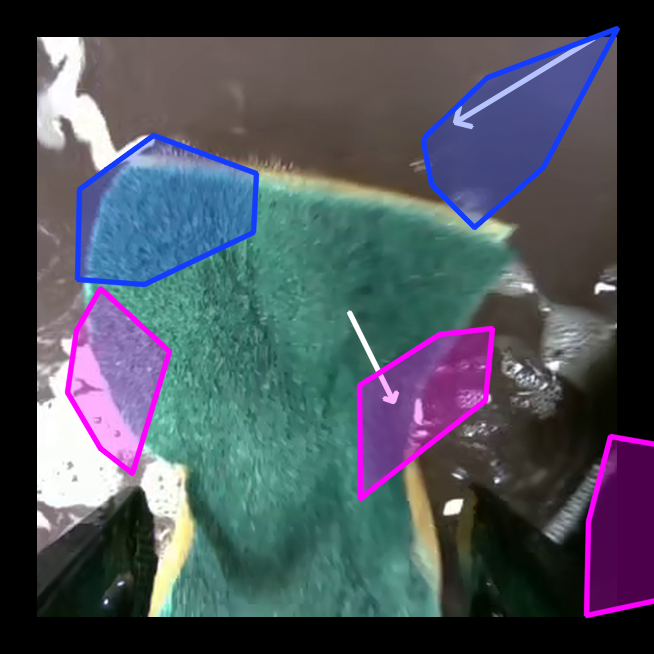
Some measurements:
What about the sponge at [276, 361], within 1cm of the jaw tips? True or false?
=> False
